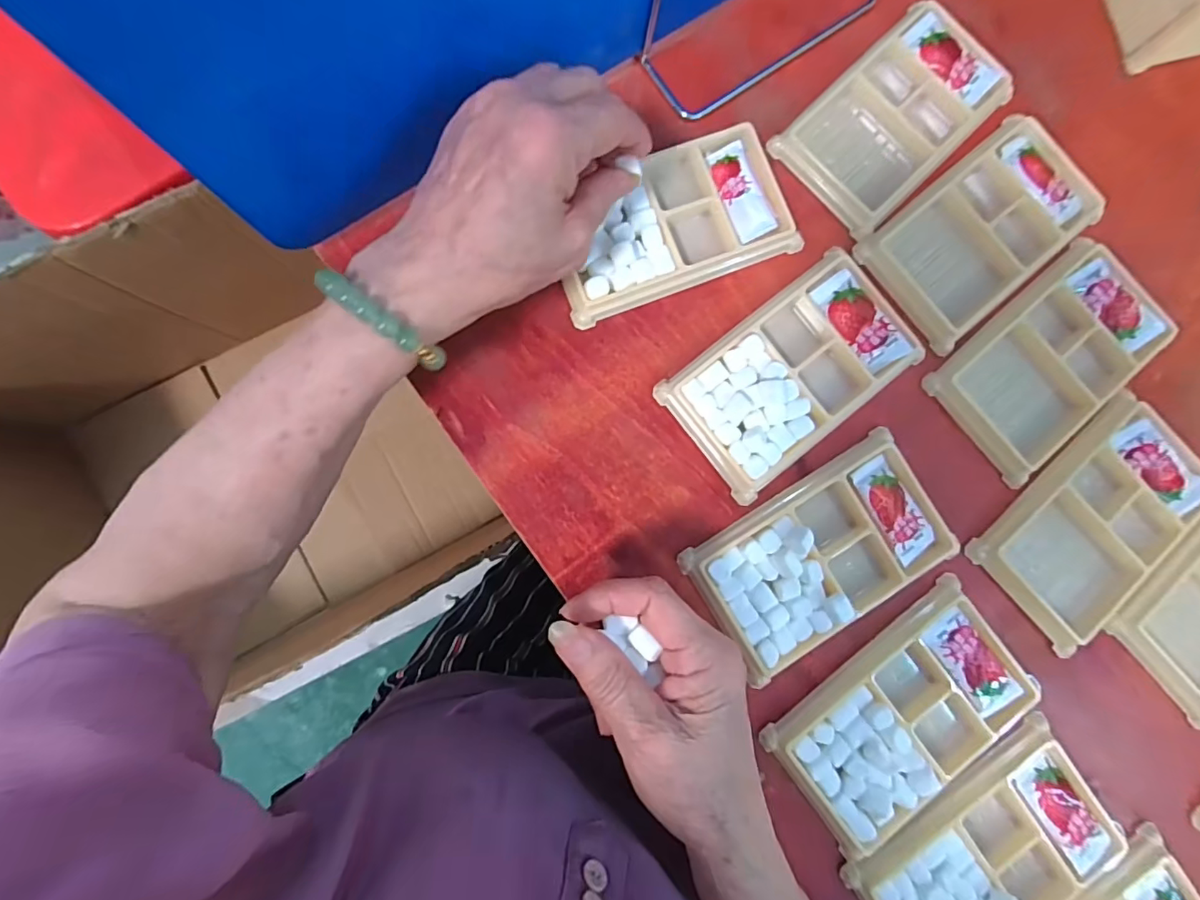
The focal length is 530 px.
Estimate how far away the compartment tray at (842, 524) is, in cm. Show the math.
Endpoints: (718, 621), (924, 491)
Real span ≈ 12.8 cm
Apparent span = √((924 − 718)² + (621 − 491)²) = 244 px
Depth = focal length × real span / apparent span = 530 × 12.8 / 244 = 27.8 cm
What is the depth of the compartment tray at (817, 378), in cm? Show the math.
Endpoints: (699, 448), (887, 301)
Real span ≈ 13.1 cm
Apparent span = √((887 − 699)² + (448 − 301)²) = 239 px
Depth = focal length × real span / apparent span = 530 × 13.1 / 239 = 29.1 cm
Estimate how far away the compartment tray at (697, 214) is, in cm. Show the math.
Endpoints: (562, 282), (784, 200)
Real span ≈ 13.2 cm
Apparent span = √((784 − 562)² + (282 − 200)²) = 237 px
Depth = focal length × real span / apparent span = 530 × 13.2 / 237 = 29.5 cm
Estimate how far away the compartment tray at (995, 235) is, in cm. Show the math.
Endpoints: (898, 305), (1071, 158)
Real span ≈ 13.1 cm
Apparent span = √((1071 − 898)² + (305 − 158)²) = 227 px
Depth = focal length × real span / apparent span = 530 × 13.1 / 227 = 30.6 cm
